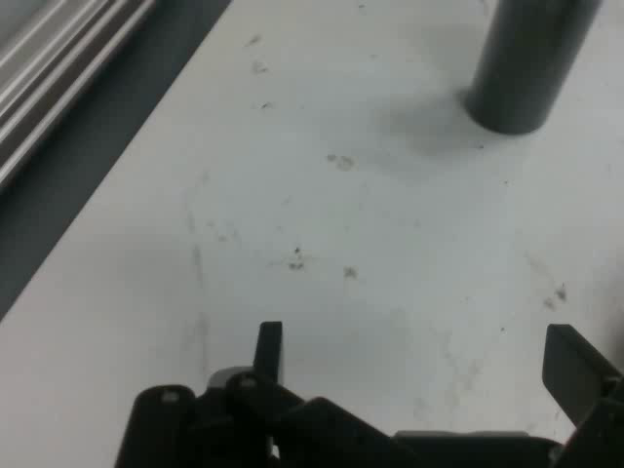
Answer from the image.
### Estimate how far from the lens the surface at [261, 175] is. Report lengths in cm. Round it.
43 cm or so.

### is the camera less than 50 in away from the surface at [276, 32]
yes

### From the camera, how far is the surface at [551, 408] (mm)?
The camera is 331 mm from the surface at [551, 408].

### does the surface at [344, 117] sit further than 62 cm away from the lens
no

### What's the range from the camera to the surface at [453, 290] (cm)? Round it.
Approximately 37 cm.

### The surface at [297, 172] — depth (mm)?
Around 429 mm.

